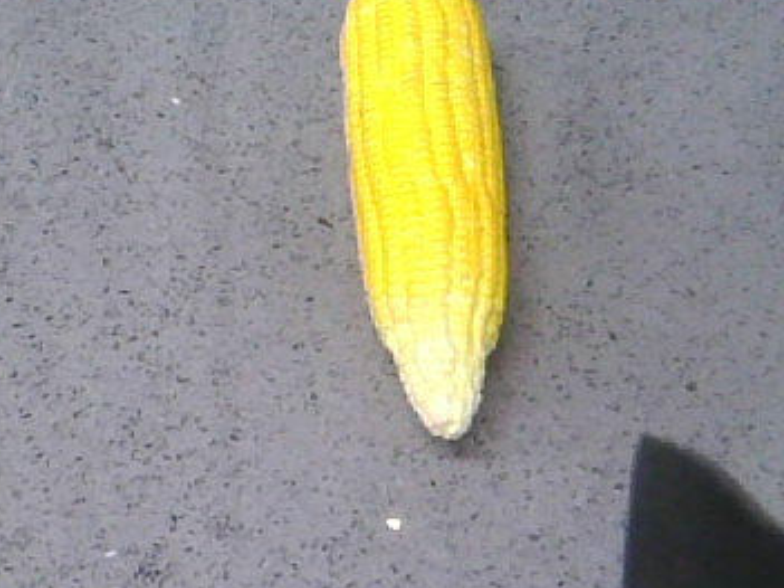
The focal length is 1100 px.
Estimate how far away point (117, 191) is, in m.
0.379
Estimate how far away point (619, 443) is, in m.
0.319
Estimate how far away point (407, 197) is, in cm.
32.4
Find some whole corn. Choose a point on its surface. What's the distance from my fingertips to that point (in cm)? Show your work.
Where the fingertips would meet: pixel (307, 564), depth ~ 11.7 cm
Whole corn: pixel (425, 179), depth ~ 32.6 cm
Forward = object depth - fingertip depth = 32.6 - 11.7 = 20.9 cm
Right of the fingertips ~ 4.1 cm
Down from the fingertips ~ -5.6 cm
Distance = sqrt(forward**2 + right**2 + down**2) = sqrt(20.9**2 + 4.1**2 + (-5.6)**2) = 22.0 cm
